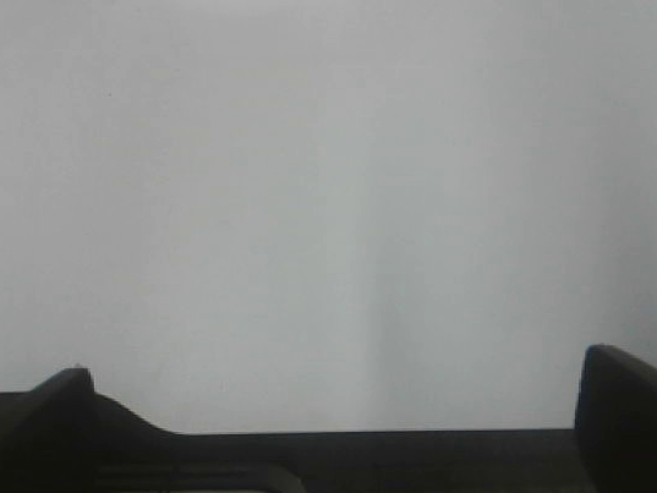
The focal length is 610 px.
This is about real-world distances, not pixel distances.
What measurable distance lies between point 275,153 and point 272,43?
0.064 m

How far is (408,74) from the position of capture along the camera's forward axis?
34.4 centimetres

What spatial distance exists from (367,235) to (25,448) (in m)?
0.254

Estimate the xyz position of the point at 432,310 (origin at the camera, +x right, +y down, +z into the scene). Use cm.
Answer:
(5.6, 3.4, 33.0)

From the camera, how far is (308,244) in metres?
0.337

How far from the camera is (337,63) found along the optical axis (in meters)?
0.346

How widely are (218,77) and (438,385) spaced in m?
0.210

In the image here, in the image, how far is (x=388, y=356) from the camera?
32.8 centimetres

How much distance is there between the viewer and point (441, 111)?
1.118 ft

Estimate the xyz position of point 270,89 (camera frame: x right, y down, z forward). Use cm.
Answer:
(-3.3, -8.9, 34.6)

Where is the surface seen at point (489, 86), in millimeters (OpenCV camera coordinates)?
(90, -89, 341)

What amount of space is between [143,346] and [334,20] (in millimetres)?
211

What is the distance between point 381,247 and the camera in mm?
335

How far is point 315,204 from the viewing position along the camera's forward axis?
339 millimetres

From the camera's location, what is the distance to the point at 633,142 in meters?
0.335

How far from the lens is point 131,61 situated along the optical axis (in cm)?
35.0

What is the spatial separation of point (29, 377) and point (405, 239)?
0.217m

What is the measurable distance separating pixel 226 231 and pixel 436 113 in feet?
0.439
